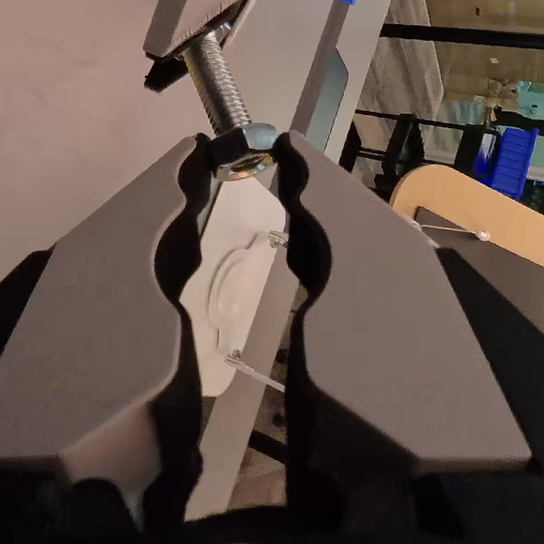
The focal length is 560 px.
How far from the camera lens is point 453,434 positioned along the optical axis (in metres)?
0.070

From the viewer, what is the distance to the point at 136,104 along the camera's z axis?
390mm

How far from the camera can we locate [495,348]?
0.081 metres

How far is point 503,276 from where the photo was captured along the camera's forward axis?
0.542m

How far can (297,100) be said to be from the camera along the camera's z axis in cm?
62.6

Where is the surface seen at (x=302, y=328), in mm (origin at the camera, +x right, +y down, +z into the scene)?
(4, 7, 82)

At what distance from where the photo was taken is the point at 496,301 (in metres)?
0.088

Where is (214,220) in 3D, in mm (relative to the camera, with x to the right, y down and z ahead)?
(-56, -53, 529)

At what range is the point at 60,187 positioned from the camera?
0.351 meters

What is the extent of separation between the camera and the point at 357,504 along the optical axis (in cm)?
6.3

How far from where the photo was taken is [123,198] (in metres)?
0.104
